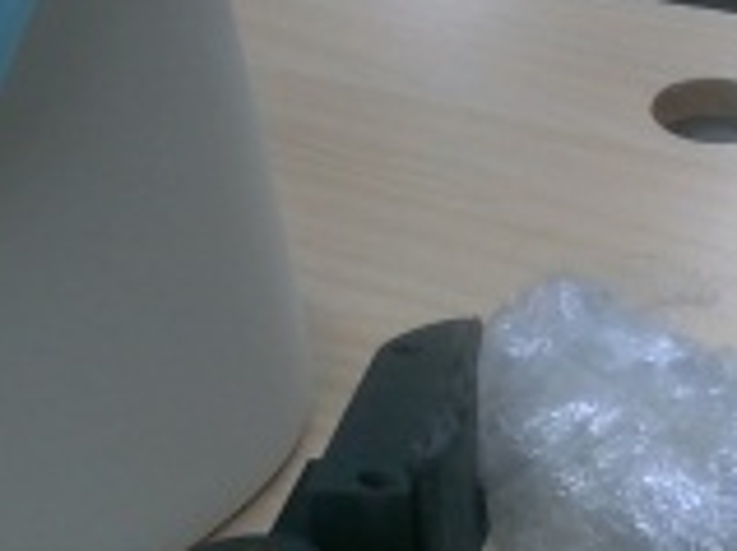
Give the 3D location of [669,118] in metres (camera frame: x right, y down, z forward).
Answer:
(0.119, -0.063, 0.390)

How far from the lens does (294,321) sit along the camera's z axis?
0.877 ft

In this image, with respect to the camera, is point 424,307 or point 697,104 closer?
point 424,307

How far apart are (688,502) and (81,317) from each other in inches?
5.84

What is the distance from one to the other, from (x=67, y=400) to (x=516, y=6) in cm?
30.5

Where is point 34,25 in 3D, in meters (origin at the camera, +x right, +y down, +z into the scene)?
(-0.051, -0.039, 0.173)

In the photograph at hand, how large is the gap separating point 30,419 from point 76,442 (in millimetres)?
12

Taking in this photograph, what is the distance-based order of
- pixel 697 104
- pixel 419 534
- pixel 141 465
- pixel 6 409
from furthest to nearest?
pixel 697 104, pixel 141 465, pixel 6 409, pixel 419 534

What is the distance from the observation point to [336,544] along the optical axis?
0.247 ft

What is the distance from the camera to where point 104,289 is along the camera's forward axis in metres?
0.210

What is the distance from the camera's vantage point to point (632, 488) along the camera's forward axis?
0.089 meters

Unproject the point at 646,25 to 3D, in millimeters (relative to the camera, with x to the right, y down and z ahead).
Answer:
(120, -109, 427)

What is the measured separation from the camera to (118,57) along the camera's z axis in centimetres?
18.9

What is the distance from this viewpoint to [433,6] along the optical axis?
0.462 meters

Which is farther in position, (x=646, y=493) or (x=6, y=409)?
(x=6, y=409)

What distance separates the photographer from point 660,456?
0.090m

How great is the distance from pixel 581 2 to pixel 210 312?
0.287 metres

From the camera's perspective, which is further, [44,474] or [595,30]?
[595,30]

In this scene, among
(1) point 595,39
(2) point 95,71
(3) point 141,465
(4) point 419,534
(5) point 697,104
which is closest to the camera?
(4) point 419,534

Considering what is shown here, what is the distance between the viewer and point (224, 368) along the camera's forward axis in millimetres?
242

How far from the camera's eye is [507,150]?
1.209ft

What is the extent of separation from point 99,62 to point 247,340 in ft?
0.268

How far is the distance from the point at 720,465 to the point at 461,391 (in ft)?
0.081
